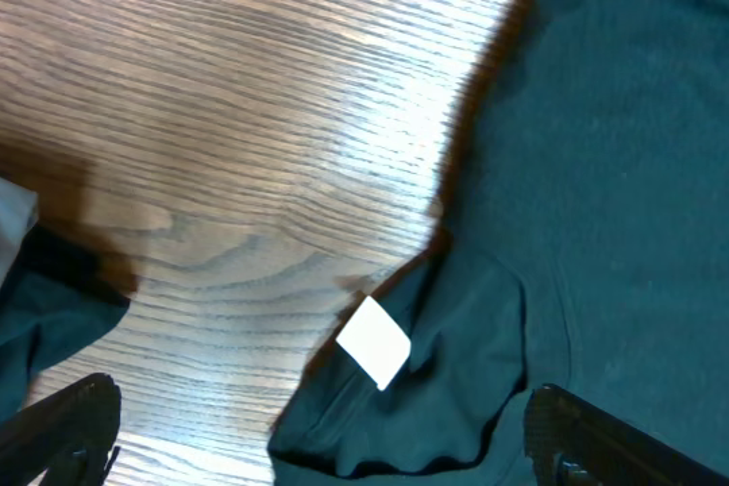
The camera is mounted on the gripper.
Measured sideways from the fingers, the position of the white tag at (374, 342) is 1.0 in to the right.
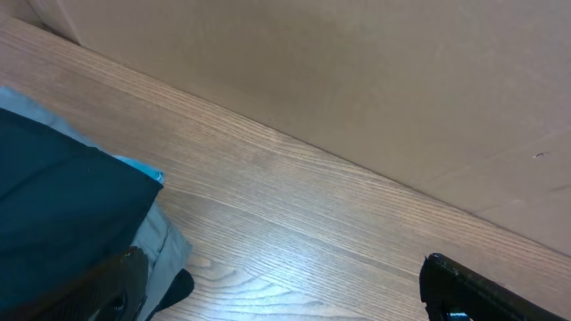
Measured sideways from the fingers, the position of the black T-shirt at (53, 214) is 8.9 in to the left.
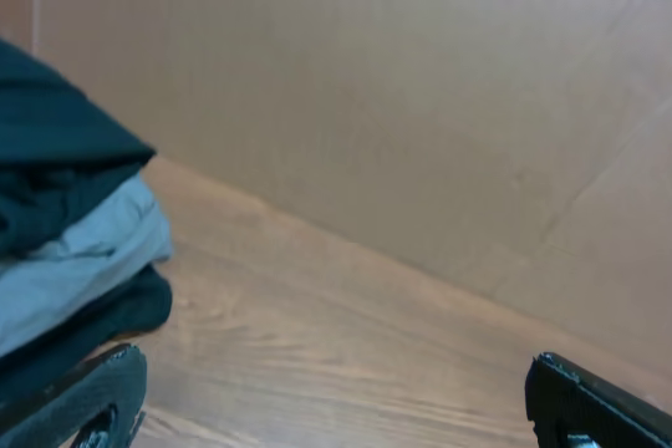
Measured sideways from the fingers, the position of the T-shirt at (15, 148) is 8.2 in to the left.
